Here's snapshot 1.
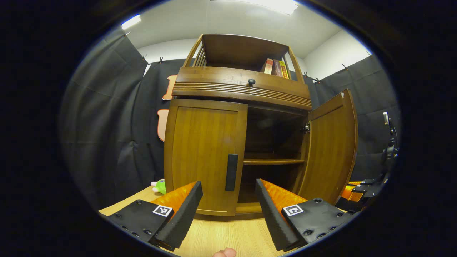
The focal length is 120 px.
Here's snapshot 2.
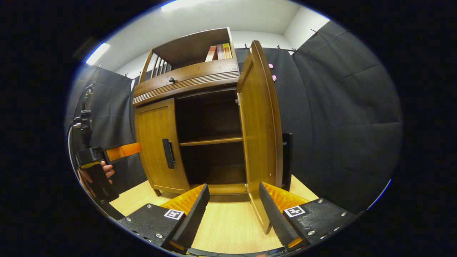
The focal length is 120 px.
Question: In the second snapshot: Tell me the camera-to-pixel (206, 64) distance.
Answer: about 421 mm

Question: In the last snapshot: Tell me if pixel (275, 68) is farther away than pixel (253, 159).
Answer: yep

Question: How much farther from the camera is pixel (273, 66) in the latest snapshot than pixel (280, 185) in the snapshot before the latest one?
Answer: 368 mm

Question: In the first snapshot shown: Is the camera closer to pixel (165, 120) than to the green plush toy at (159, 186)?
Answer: nope

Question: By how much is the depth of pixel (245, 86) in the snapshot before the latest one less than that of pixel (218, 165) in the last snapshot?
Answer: 465 mm

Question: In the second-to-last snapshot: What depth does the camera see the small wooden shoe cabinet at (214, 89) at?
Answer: about 378 mm

